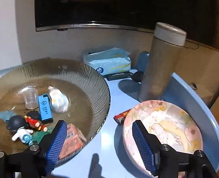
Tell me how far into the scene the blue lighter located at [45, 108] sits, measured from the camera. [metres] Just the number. 0.244
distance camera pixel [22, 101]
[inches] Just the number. 10.1
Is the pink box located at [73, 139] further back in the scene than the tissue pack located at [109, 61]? no
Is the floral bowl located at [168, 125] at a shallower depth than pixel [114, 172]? no
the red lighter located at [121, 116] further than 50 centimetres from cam no
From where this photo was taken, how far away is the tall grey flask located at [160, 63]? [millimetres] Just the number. 248
